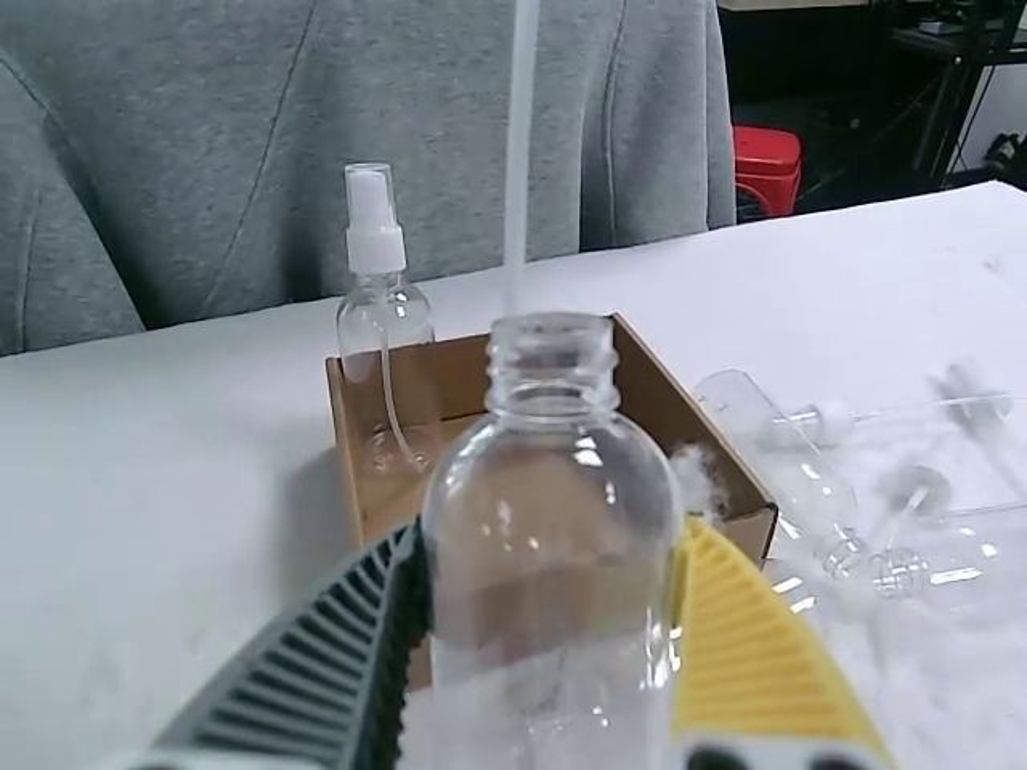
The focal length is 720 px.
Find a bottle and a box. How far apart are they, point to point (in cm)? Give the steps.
Bottle: at (554, 520), depth ≈ 10.5 cm
Box: at (379, 504), depth ≈ 36.3 cm
Difference across the image ≈ 8.4 cm
Depth difference = 36.3 - 10.5 = 25.8 cm
Straight-line distance = √(difference across the image² + depth difference²) = √(8.4² + 25.8²) = 27.1 cm
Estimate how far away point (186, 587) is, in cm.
33.0
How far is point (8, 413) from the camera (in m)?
0.451
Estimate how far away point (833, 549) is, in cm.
32.4
